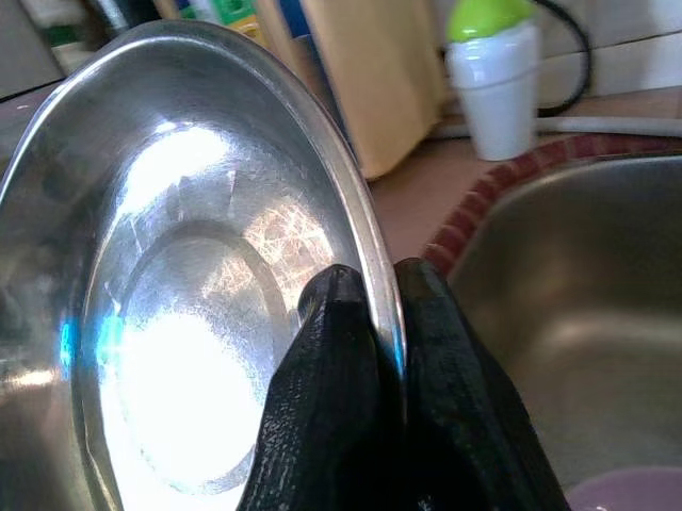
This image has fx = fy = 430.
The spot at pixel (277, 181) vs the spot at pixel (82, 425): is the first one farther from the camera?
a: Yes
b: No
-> b
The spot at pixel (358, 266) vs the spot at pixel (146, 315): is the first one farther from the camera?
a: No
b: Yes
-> a
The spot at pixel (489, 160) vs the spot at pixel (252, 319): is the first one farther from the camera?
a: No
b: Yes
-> b
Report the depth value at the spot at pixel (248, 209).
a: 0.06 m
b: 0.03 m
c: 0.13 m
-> c
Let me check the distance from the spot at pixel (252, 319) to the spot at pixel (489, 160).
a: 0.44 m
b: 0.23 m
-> b
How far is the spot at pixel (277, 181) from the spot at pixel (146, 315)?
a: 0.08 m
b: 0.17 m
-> a
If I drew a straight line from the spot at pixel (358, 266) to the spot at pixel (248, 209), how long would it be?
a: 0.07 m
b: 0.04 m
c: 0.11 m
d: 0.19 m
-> a
